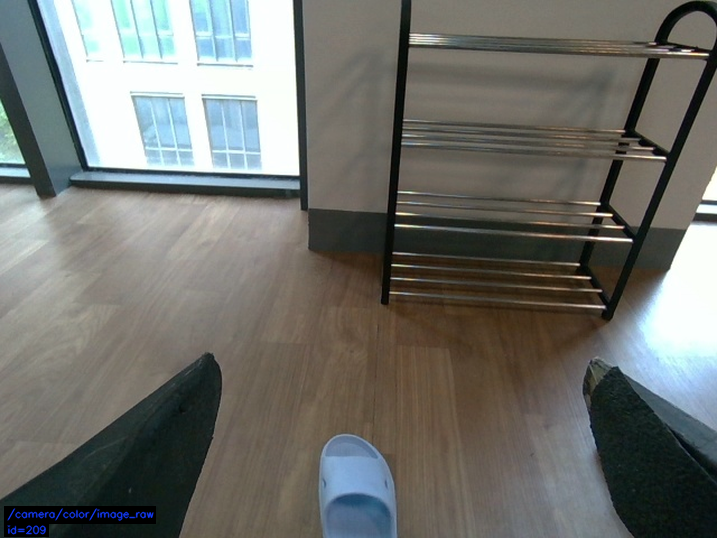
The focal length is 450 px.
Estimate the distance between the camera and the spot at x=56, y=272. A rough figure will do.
1.11 metres
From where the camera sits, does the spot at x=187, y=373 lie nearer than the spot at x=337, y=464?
yep
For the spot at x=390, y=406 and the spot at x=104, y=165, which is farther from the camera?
the spot at x=104, y=165
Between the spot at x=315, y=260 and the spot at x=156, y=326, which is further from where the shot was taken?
the spot at x=315, y=260
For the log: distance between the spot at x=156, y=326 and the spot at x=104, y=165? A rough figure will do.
1.14 metres
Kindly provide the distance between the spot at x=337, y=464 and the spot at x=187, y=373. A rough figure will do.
0.54 metres
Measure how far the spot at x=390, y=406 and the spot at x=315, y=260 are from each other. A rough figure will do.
0.51 metres
